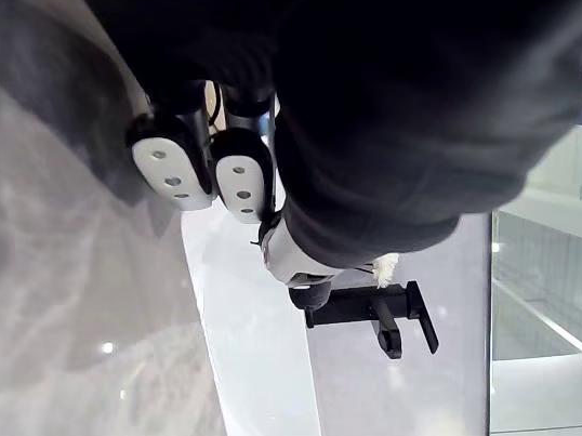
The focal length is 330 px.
* **the point at (96, 150) distance to camera:** 5.2 centimetres
* **the point at (184, 369) camera range:** 7.0 centimetres
* **more remote of the point at (229, 70) and the point at (61, 224):** the point at (229, 70)
* **estimated depth of the point at (172, 296):** 6.8 centimetres
* **depth to the point at (150, 113):** 9.0 centimetres
* **estimated 3D distance, the point at (150, 113) to the point at (96, 150):** 4.2 centimetres
* **the point at (458, 186) depth:** 5.9 centimetres
* **3D dist the point at (172, 296) to the point at (184, 369):** 1.6 centimetres
